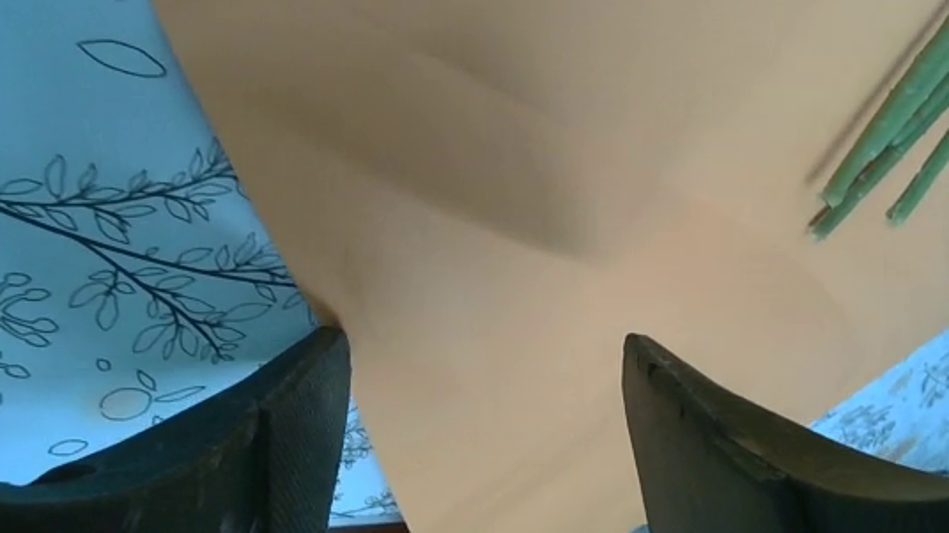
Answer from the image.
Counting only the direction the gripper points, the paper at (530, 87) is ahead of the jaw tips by 3.1 cm.
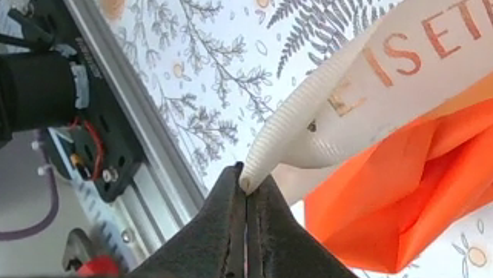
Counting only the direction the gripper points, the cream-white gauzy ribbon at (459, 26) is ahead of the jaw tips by 3.5 cm.
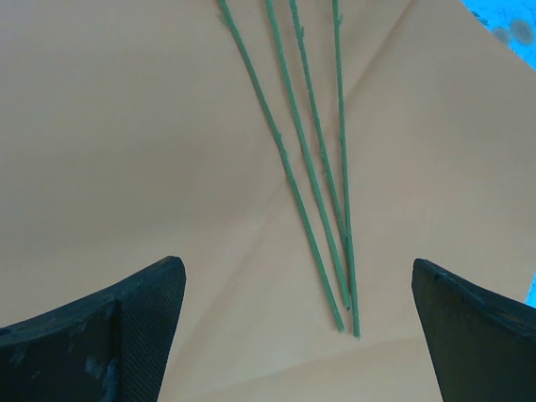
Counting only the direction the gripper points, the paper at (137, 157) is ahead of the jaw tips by 15.0 cm.
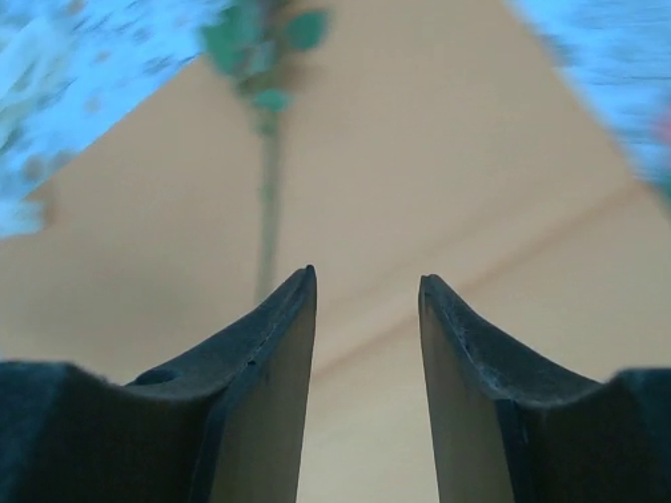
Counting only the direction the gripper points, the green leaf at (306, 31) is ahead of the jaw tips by 30.0 cm.
